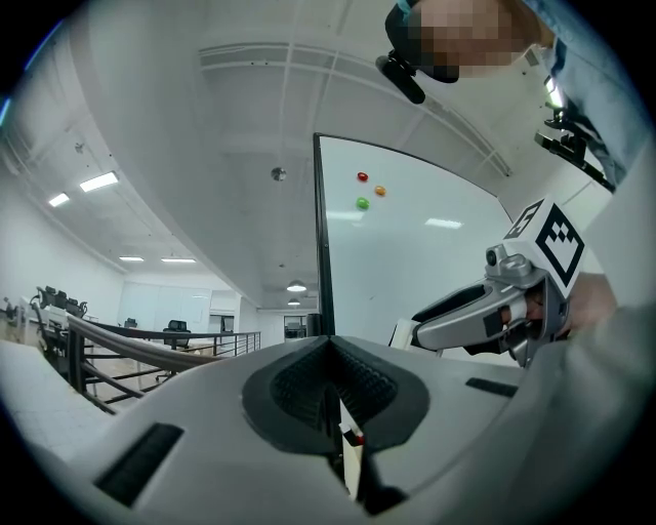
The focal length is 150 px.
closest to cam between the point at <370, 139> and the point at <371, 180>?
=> the point at <371, 180>
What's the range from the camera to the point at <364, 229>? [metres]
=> 0.30 meters
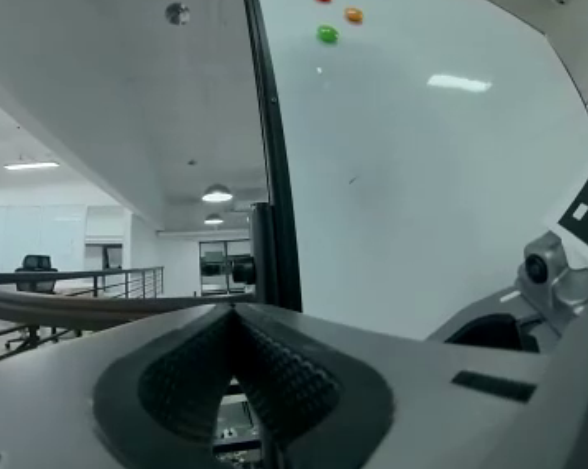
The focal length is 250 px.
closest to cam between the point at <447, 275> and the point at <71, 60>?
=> the point at <447, 275>
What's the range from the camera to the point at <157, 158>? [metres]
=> 3.76 meters
